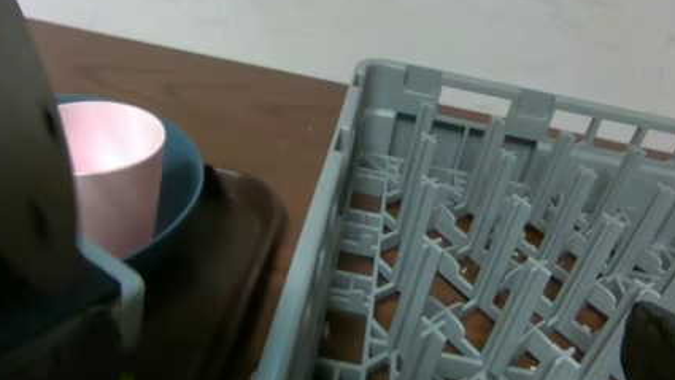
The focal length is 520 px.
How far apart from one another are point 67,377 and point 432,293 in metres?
0.275

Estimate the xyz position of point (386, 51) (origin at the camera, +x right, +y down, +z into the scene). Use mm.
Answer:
(56, -157, 576)

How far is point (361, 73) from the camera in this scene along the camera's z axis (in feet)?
1.171

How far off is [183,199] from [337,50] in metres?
0.318

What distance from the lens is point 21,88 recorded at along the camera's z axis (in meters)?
0.098

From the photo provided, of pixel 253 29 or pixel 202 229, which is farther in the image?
pixel 253 29

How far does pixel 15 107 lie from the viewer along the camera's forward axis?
0.091 m

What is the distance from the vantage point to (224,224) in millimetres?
365

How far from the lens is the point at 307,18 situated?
0.569 meters

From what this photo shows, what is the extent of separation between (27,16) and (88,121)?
0.421m

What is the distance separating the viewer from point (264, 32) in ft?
1.919

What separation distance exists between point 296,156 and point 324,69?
18.2 cm

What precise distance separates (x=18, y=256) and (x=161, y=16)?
0.580 m

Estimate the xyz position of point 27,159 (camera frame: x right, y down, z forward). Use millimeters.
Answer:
(-54, -5, 92)

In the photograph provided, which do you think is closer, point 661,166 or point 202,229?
point 202,229

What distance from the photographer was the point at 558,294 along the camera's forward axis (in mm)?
328

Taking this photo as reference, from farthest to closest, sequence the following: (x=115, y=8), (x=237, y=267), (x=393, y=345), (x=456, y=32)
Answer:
(x=115, y=8), (x=456, y=32), (x=237, y=267), (x=393, y=345)

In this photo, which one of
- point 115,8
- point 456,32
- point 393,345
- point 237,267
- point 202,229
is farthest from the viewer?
point 115,8

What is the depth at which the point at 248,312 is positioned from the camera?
30.5cm

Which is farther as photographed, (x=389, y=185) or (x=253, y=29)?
(x=253, y=29)

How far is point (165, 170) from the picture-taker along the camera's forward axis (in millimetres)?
349

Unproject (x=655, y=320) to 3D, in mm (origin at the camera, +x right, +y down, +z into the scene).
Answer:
(54, 22, 85)

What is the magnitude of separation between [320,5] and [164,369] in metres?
0.419
